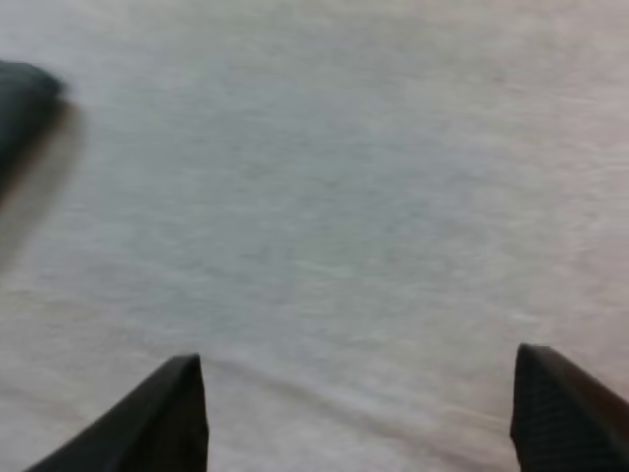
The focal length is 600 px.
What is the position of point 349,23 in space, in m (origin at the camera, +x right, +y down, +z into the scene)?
(0.022, -0.178, 0.482)

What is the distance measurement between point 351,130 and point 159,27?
8.10 inches

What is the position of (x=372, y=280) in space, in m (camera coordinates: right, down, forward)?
(0.034, 0.024, 0.400)

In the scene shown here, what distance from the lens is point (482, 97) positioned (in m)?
0.434

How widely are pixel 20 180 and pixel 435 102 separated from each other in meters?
0.336

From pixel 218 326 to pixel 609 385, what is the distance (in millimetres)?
246

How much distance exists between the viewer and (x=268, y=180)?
0.444m

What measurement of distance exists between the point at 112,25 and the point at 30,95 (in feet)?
0.314

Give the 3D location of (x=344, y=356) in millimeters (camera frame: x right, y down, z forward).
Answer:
(15, 72, 385)

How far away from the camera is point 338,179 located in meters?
0.433

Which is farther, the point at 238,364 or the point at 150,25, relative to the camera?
the point at 150,25

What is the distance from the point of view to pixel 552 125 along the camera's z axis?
415 millimetres

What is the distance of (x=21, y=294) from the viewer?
1.473 feet

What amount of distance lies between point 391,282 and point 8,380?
0.912ft

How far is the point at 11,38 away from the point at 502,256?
0.480 meters

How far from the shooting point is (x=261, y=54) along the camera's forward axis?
48.8cm

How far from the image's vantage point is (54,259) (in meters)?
0.455

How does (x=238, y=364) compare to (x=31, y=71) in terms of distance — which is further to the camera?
(x=31, y=71)

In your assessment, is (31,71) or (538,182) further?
(31,71)

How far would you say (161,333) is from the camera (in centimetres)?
41.5

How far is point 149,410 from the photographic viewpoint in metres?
0.091
